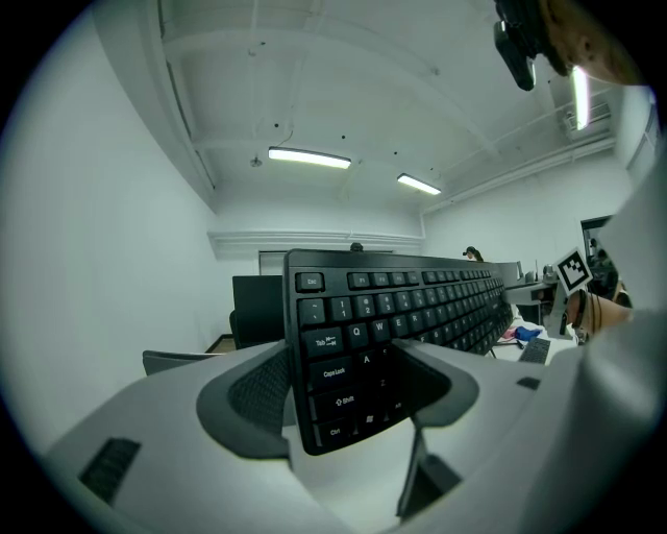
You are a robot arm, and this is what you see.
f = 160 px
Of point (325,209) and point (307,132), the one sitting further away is point (325,209).
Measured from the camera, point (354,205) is 3.6 metres away.
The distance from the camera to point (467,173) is 2.6 metres.
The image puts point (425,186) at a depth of 2.6 metres.
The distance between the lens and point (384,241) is 3.7 metres.
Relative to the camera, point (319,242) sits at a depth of 3.3 metres.
